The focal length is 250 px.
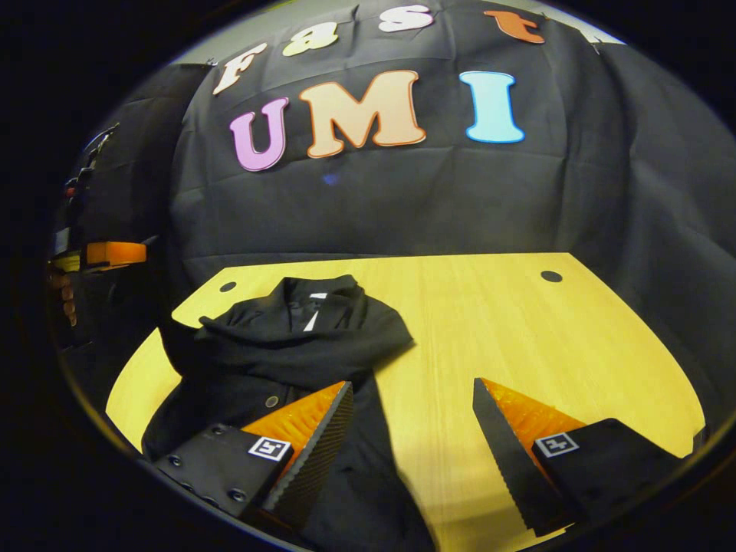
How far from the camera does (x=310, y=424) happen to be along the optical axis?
0.093 meters

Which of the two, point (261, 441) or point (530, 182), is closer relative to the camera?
point (261, 441)

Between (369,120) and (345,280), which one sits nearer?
(345,280)

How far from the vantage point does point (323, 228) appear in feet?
2.801

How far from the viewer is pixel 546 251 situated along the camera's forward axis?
2.143 feet

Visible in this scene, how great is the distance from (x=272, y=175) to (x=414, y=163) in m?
0.489

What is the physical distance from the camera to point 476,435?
21.0cm

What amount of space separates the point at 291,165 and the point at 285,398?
2.582 feet

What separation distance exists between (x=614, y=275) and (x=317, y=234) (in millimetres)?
1116

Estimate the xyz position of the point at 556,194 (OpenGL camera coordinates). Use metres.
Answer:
(0.542, 0.299, -0.564)

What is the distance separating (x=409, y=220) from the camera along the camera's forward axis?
76.0 cm

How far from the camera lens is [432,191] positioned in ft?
2.287

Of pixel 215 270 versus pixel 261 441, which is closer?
pixel 261 441

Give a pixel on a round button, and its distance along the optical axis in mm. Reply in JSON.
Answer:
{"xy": [271, 401], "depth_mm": 293}

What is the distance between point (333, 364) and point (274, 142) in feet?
2.750

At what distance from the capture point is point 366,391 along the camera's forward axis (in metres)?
0.301

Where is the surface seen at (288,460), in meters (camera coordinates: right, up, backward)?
(-0.032, -0.071, -0.063)

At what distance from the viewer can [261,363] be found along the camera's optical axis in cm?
34.8
